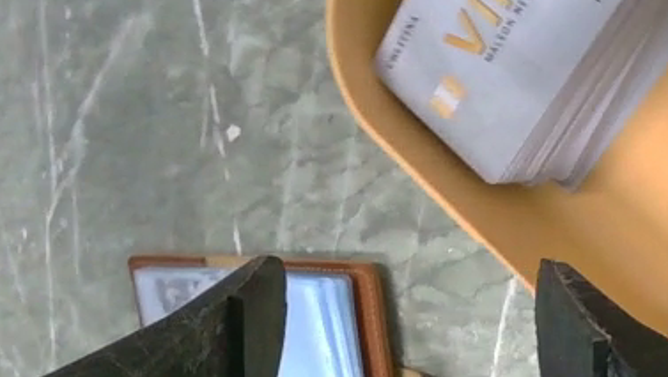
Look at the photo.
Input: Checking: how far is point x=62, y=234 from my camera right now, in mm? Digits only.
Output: 445
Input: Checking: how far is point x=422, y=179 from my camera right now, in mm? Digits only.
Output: 208
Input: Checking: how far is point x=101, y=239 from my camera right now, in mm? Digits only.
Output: 417
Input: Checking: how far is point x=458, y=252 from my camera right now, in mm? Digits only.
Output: 260
